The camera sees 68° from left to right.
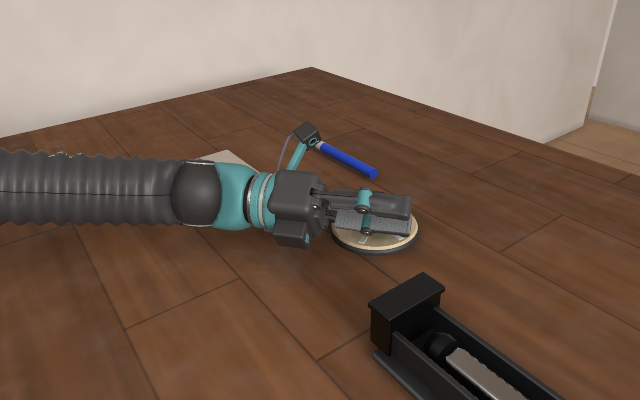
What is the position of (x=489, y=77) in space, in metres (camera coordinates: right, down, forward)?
(0.785, -0.567, 2.212)

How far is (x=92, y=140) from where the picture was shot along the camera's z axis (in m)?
0.911

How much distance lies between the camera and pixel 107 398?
1.331ft

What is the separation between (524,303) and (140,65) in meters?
1.167

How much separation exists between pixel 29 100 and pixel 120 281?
870 mm

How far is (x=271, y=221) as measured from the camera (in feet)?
1.686

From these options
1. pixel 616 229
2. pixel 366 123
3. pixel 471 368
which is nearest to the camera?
pixel 471 368

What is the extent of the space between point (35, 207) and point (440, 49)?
70.09 inches

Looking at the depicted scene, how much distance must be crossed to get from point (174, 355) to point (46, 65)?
1.017 meters

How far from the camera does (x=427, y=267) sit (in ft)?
1.765

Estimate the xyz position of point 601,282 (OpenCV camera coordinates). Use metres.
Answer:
(0.297, 0.087, 0.504)

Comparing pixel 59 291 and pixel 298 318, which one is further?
pixel 59 291

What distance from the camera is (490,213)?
62.9cm

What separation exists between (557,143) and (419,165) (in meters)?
2.338

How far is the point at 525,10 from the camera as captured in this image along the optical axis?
2173mm

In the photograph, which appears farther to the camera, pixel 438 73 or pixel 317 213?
pixel 438 73

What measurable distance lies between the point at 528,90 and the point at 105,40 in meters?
2.031

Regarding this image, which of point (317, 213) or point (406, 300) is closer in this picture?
point (406, 300)

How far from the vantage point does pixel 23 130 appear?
3.916ft

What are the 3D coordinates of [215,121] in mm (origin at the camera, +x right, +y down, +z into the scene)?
(-212, -160, 971)

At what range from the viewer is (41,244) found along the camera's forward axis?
2.009ft

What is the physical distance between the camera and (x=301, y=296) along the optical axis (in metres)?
0.505

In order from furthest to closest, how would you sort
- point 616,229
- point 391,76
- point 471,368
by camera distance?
point 391,76, point 616,229, point 471,368
